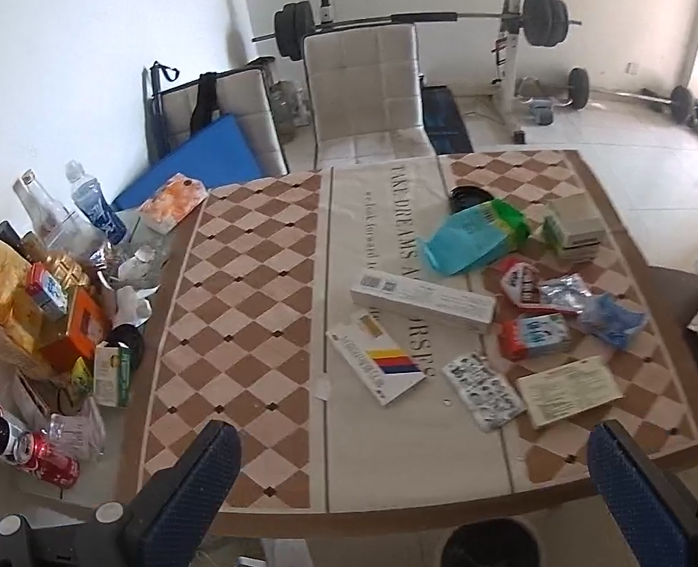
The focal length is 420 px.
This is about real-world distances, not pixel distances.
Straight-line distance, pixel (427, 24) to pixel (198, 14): 135.1cm.
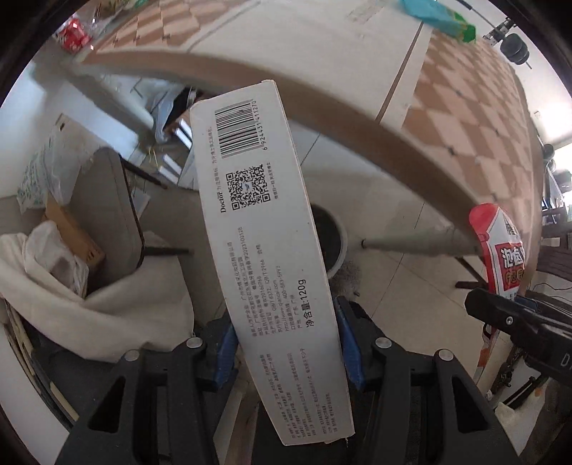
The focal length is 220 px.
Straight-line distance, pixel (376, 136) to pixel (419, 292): 98.4cm.
